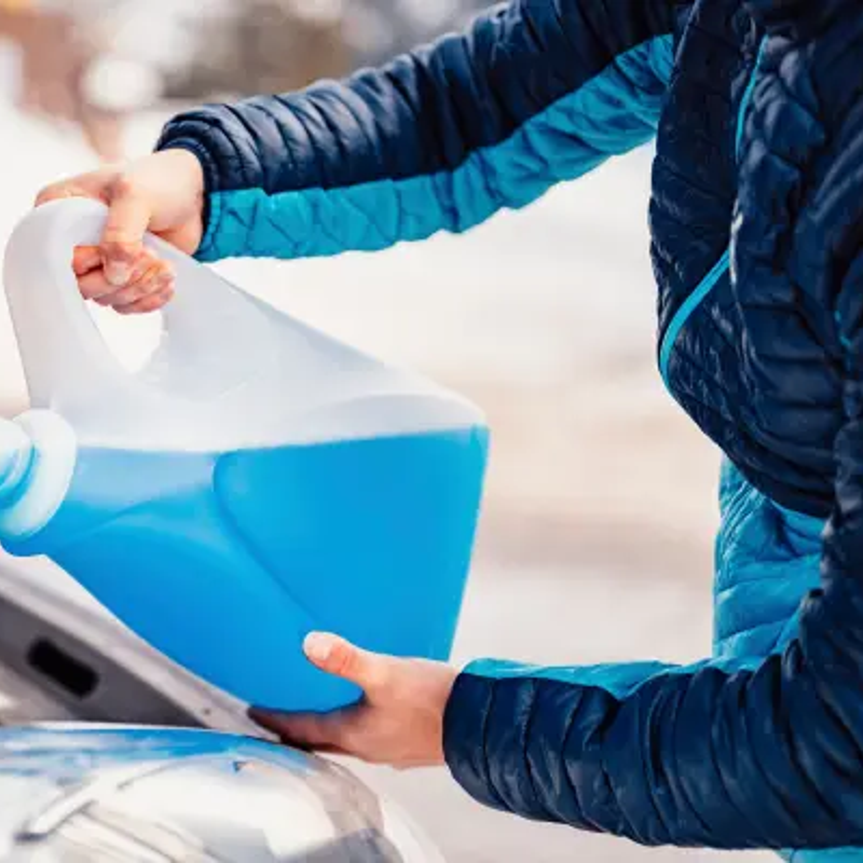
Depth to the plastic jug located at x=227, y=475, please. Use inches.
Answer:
Depth: 53.5 inches.
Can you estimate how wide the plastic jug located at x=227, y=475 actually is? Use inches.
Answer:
Approximately 7.8 inches.
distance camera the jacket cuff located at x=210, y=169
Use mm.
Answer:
It's about 1443 millimeters away.
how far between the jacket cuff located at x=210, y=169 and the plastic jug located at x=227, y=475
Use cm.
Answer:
Roughly 19.6 centimeters.
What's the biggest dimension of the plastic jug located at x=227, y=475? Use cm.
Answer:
Approximately 29.2 centimeters.
